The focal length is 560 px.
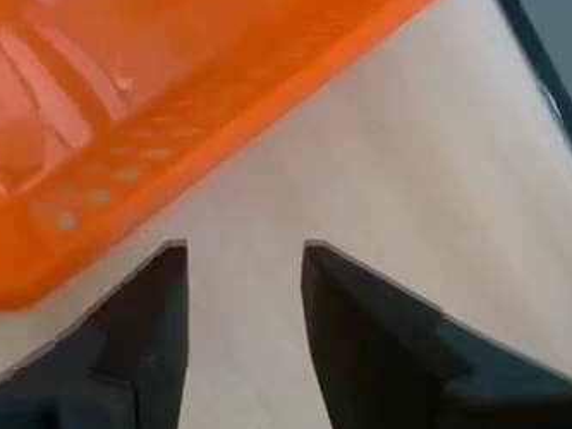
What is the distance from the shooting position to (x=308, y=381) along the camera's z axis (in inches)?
12.54

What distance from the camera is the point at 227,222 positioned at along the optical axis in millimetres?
299

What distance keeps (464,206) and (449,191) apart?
0.051ft

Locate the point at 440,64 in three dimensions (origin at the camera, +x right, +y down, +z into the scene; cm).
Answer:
(9.7, -9.7, 37.7)

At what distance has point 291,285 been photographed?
0.316 metres

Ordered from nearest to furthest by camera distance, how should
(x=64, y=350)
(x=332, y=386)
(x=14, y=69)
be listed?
(x=64, y=350)
(x=332, y=386)
(x=14, y=69)

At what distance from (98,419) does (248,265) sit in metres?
0.256

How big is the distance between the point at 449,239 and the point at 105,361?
13.07 inches

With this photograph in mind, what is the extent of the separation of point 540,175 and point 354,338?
0.370 m

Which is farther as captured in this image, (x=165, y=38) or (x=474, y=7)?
(x=474, y=7)

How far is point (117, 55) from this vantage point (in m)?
0.262

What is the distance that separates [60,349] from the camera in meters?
0.063

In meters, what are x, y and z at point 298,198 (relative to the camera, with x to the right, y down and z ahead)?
(0.005, -0.009, 0.320)

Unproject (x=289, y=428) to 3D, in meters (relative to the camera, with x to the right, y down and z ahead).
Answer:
(0.000, 0.116, 0.314)

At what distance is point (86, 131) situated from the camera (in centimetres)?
25.4

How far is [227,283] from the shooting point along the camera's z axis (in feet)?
0.976

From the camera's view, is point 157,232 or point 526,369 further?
point 157,232

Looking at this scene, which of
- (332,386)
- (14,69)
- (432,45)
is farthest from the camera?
(432,45)

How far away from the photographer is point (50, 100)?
247 millimetres

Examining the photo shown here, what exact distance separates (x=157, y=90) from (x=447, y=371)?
23.3cm

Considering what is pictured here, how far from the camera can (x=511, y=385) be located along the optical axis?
67mm

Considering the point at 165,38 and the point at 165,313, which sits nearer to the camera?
the point at 165,313

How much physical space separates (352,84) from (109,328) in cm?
29.6
